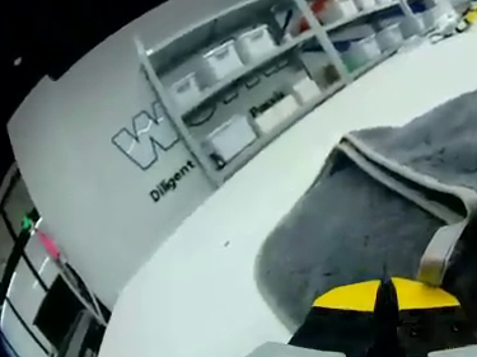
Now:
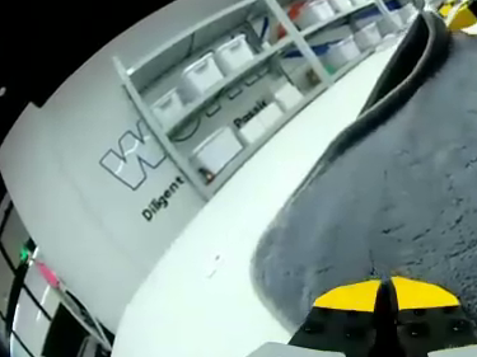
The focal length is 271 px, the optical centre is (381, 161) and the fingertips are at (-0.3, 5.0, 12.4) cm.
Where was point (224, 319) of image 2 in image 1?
[226, 309]
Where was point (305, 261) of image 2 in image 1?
[312, 260]
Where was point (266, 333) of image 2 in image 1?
[271, 328]
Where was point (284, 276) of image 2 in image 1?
[289, 274]
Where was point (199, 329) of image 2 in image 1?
[198, 317]
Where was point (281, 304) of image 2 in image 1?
[284, 301]
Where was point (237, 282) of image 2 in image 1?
[241, 274]
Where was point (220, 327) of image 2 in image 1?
[222, 317]
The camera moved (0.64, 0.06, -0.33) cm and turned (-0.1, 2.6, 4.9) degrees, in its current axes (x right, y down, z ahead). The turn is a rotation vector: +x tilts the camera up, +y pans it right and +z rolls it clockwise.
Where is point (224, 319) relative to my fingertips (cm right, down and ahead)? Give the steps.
Same point in image 1: (226, 309)
Lens distortion: too large to triangulate
Estimated depth ~ 19.2 cm
Right of the camera ~ -14.8 cm
Down from the camera ~ 15.0 cm
Offset = (right, down, depth) - fingertips = (-14.8, 15.0, 19.2) - (-0.3, 5.0, 12.4) = (-14.5, 10.0, 6.8) cm
Would the fingertips close on that exact spot? no
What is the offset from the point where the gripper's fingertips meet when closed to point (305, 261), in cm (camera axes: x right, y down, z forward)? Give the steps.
Same point in image 1: (312, 260)
Lens distortion: too large to triangulate
Estimated depth ~ 16.2 cm
Right of the camera ~ -4.9 cm
Down from the camera ~ 6.5 cm
Offset = (right, down, depth) - fingertips = (-4.9, 6.5, 16.2) - (-0.3, 5.0, 12.4) = (-4.6, 1.5, 3.8) cm
Would the fingertips close on that exact spot? no
